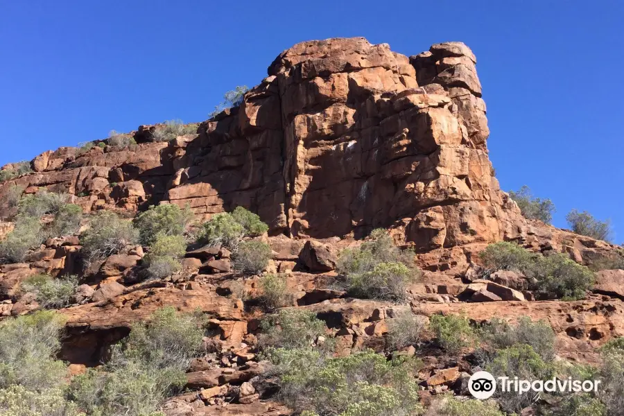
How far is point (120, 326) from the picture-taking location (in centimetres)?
1859

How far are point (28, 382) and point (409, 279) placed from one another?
11372 mm

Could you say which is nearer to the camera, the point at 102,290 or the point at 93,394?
the point at 93,394

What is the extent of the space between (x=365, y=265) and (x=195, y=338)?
6.84 meters

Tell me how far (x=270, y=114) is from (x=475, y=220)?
43.6ft

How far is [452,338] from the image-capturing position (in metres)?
15.8

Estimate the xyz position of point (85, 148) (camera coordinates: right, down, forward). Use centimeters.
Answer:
(-1601, -419, 4447)

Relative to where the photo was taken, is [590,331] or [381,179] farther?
[381,179]

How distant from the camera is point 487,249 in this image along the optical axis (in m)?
22.2

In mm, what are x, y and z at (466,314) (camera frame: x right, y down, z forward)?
(4309, 2960, 17484)

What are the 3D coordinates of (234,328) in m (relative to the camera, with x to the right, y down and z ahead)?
(-2.32, 3.60, 18.70)

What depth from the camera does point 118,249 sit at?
2670 centimetres

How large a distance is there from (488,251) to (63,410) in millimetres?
14631

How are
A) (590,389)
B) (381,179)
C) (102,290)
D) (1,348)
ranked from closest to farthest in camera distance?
(590,389) < (1,348) < (102,290) < (381,179)

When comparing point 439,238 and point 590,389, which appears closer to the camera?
point 590,389

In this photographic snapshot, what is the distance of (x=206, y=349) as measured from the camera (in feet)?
57.9

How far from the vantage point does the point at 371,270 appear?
69.9 feet

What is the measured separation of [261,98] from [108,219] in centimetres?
1009

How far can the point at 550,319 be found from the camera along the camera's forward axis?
687 inches

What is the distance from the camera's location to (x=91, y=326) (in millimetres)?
18938

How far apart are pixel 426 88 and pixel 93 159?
23162 mm

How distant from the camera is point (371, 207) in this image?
26766 mm

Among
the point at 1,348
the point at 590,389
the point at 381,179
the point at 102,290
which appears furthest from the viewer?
the point at 381,179
